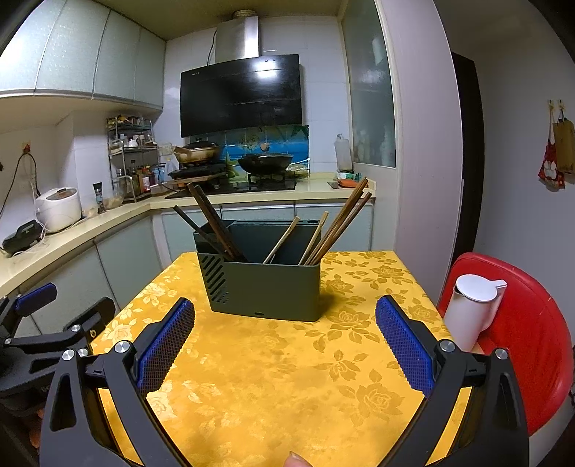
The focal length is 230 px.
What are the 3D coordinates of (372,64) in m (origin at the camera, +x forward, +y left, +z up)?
(0.794, -0.407, 0.808)

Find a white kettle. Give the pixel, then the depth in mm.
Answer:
[470, 308], 399 mm

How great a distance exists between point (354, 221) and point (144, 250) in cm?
111.6

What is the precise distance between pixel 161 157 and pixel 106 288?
117.6cm

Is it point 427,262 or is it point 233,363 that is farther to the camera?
point 427,262

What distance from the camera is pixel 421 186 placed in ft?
2.399

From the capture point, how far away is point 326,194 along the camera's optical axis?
1.033 meters

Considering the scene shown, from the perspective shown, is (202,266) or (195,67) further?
(195,67)

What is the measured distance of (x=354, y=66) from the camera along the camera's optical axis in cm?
108.0

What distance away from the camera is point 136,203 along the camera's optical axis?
3.653ft

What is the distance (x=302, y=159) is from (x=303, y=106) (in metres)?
0.392

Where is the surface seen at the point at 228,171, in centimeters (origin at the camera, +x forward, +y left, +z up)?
(156.7, 43.1, 45.0)

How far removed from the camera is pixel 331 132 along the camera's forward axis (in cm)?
144.3

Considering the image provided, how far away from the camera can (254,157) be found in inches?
43.35

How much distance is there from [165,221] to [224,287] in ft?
3.093

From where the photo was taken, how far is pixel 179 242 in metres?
1.153

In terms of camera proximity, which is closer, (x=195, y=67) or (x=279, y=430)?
(x=279, y=430)

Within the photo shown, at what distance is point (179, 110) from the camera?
140.7 centimetres

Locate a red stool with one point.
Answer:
[536, 326]
